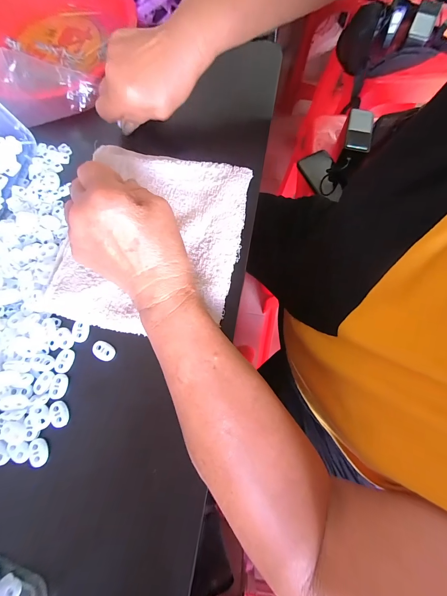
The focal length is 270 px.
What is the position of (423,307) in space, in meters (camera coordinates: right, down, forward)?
(0.127, 0.006, 0.172)

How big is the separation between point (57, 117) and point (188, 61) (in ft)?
0.611

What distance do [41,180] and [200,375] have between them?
11.98 inches

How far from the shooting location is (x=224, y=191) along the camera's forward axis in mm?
275

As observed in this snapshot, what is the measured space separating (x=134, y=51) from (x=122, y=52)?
1.4 centimetres

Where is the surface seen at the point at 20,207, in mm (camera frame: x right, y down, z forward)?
(-230, -102, 303)

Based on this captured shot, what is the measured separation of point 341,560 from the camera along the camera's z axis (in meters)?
0.169

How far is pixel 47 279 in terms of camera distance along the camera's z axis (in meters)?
0.270

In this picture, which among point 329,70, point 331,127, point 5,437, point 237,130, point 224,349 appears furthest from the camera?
point 329,70

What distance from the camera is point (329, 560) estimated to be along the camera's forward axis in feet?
0.556

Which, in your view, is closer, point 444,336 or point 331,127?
point 444,336

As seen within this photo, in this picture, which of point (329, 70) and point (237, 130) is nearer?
point (237, 130)

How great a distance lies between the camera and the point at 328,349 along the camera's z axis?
25.9 centimetres

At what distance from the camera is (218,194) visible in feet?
0.905

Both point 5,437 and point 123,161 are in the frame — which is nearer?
point 5,437

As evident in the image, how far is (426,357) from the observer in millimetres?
164

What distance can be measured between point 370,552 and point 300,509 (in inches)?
1.77

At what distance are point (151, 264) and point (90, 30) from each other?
0.417 meters

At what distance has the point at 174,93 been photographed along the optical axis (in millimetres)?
276

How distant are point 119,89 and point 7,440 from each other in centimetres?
34.7

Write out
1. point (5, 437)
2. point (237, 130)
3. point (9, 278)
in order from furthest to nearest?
point (237, 130)
point (9, 278)
point (5, 437)

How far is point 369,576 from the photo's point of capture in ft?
0.522

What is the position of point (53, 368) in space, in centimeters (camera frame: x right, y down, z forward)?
(-16.5, 6.8, 25.9)
